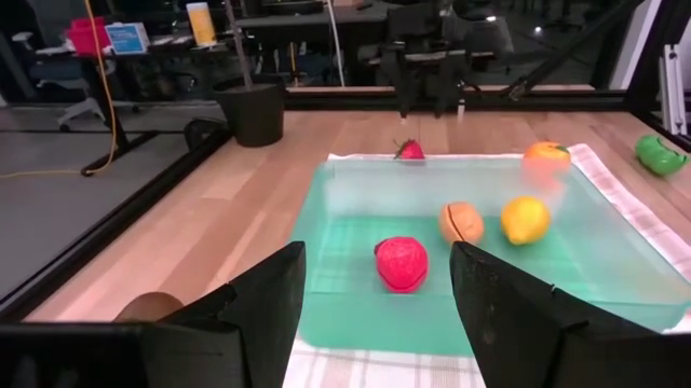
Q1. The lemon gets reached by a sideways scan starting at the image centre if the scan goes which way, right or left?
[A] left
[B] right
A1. B

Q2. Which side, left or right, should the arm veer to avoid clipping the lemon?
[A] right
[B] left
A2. B

